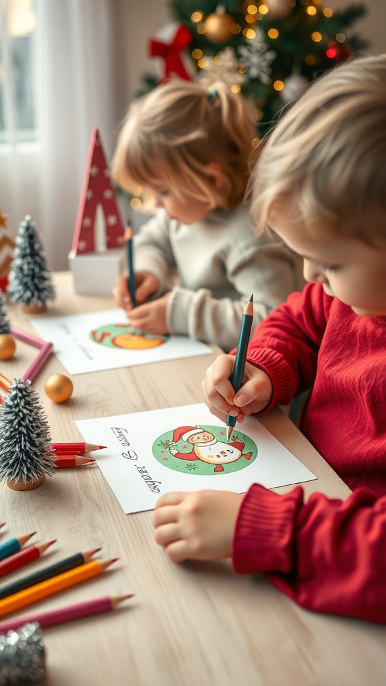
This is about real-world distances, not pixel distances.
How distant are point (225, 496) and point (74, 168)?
6.17 ft

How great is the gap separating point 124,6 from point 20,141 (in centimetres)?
60

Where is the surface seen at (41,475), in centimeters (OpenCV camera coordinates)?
(-15, 13, 61)

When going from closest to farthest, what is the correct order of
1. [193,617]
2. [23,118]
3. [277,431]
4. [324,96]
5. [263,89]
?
[193,617], [324,96], [277,431], [263,89], [23,118]

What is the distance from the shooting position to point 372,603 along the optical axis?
0.47 meters

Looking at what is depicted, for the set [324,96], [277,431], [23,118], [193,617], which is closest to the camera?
[193,617]

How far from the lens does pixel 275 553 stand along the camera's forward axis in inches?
19.7

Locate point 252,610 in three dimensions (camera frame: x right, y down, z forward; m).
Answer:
(0.05, 0.21, 0.48)

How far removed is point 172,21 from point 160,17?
65mm

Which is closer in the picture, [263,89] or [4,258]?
[4,258]

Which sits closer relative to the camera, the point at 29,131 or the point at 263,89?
the point at 263,89

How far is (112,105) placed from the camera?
2.21m

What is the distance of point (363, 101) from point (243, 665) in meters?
0.47

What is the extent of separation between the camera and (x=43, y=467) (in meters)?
0.61

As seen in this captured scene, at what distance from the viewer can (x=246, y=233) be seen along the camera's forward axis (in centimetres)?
118

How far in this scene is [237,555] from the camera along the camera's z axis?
0.50m

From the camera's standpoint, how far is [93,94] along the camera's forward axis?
2.14m

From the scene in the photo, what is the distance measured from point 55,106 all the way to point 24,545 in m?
1.89

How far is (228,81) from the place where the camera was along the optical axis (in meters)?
1.65

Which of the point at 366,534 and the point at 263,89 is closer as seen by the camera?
the point at 366,534

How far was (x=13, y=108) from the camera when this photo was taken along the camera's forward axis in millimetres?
2010

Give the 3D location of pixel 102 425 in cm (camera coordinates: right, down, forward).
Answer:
(-11, 10, 73)

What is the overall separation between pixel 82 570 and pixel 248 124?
93cm
